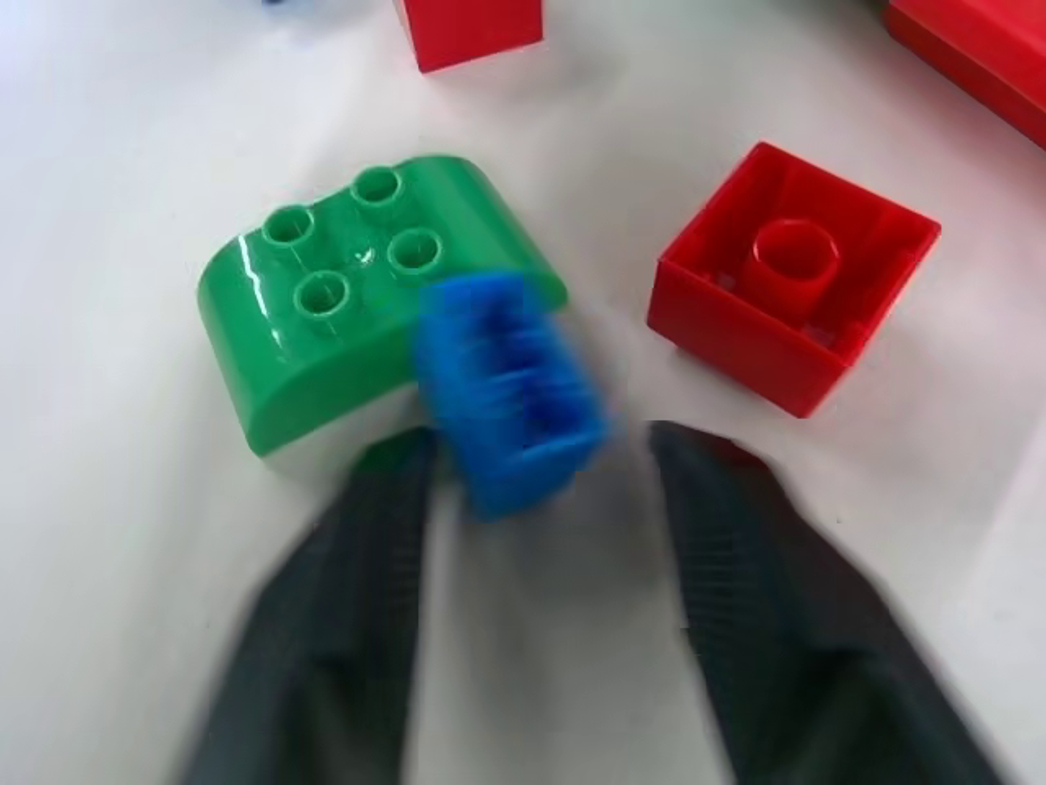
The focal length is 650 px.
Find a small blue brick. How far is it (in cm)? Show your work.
Location: (505, 390)
Edges: (434, 419), (571, 353)
Apparent size = sqrt((571 - 434)**2 + (419 - 353)**2) = 152 px
Actual size ~ 2.2 cm
Distance from the camera = focal length * actual size / apparent size = 650 * 2.2 / 152 = 9.4 cm
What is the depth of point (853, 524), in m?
0.101
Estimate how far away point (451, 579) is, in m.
0.102
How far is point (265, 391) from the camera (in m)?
0.096
